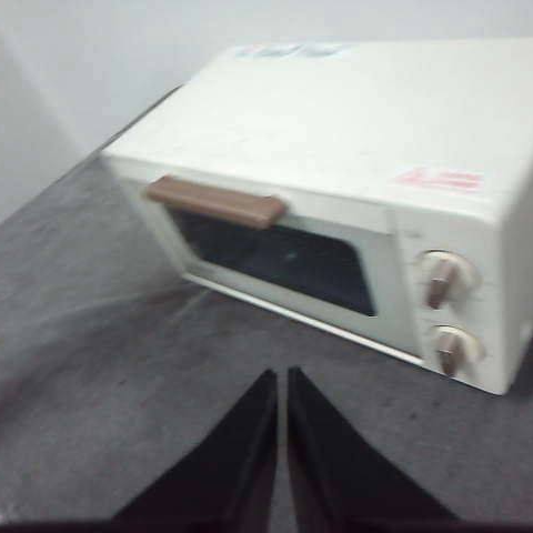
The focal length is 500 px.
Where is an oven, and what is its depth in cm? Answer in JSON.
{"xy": [383, 189], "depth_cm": 30.6}
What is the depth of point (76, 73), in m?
1.265
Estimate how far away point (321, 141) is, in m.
0.367
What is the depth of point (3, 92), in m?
1.400
